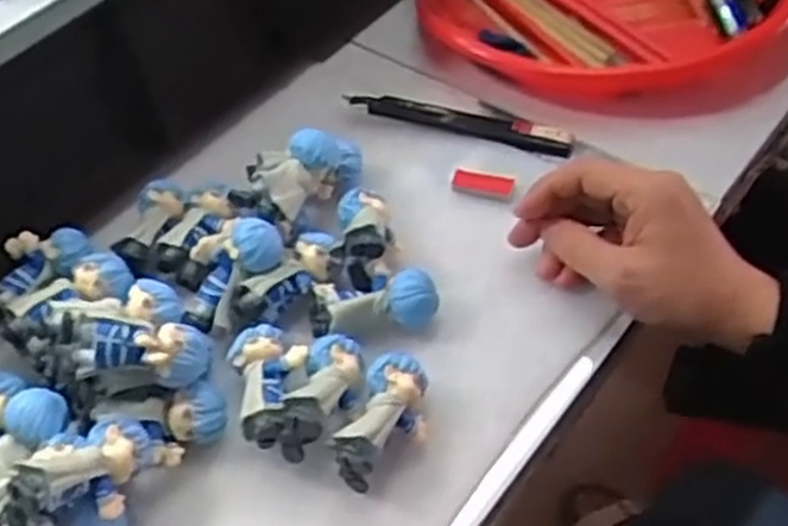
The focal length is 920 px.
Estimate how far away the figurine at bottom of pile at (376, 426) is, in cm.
41.1
